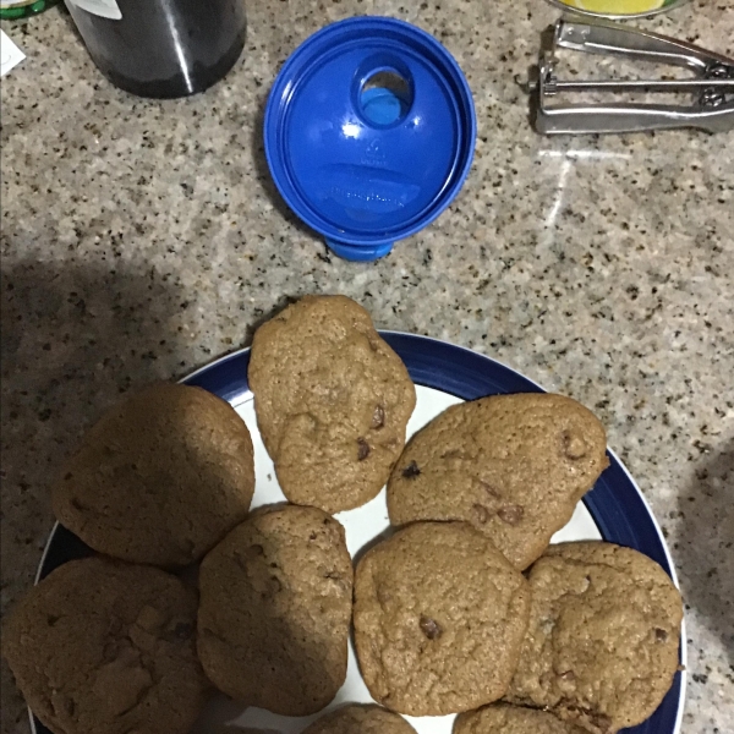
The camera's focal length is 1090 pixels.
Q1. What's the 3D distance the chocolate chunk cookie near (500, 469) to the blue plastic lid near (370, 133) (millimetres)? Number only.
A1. 148

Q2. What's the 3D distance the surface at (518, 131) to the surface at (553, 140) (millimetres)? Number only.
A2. 16

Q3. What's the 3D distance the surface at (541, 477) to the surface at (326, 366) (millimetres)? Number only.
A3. 94

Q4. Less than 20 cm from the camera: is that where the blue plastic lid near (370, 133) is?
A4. No.

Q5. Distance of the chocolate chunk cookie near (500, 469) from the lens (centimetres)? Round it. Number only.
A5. 42

